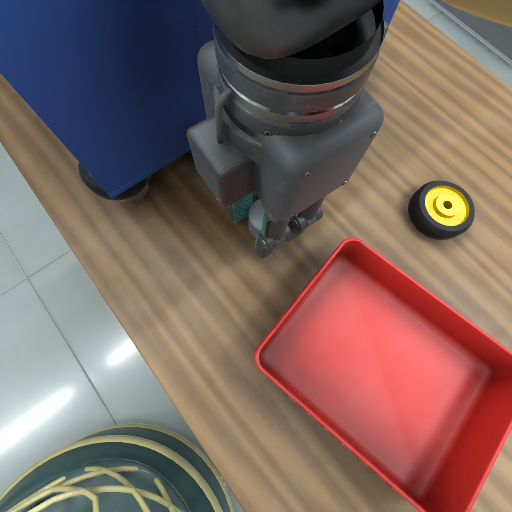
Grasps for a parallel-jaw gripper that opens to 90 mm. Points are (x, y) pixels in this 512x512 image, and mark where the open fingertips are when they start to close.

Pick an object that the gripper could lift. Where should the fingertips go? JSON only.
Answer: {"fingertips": [[408, 183], [465, 245]]}

